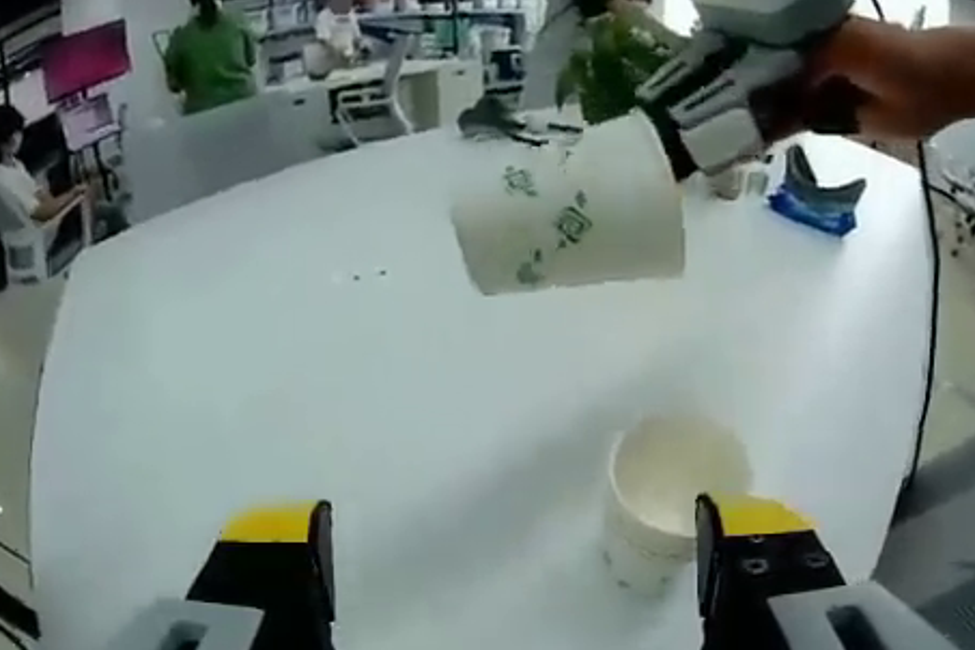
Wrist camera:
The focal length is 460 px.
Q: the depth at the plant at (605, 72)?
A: 71.6 centimeters
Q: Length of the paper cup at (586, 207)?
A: 8.9 centimeters
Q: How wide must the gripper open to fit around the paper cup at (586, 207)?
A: 5.9 centimeters
